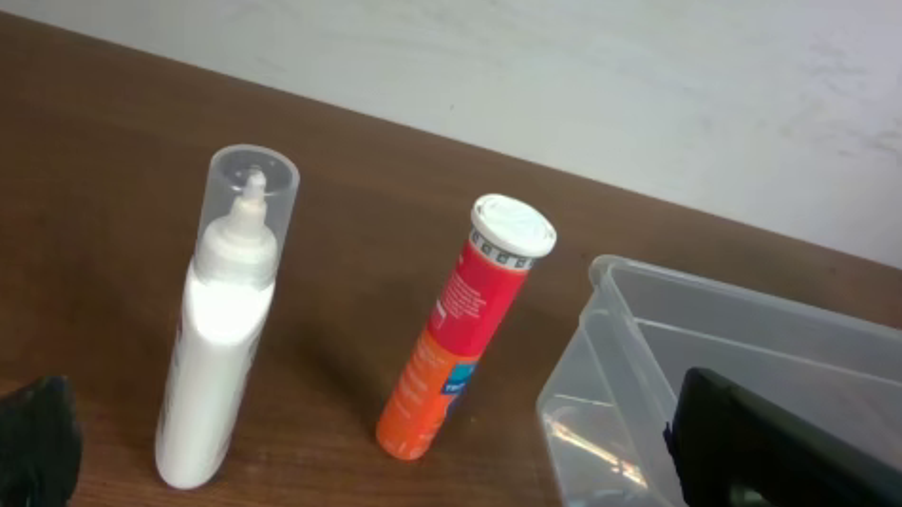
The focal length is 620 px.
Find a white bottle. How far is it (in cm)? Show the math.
Position in the image: (255, 177)
Opposite edges: (183, 309), (261, 326)
Span in the image = sqrt((261 - 183)**2 + (326 - 309)**2) = 80 px
Physical span ~ 2.6 cm
Distance from the camera = focal length * physical span / span in the image = 620 * 2.6 / 80 = 20.1 cm
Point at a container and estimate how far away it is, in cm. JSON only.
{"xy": [880, 384], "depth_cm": 35.9}
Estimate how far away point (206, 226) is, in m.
0.204
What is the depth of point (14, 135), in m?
0.410
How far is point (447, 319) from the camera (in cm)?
26.1
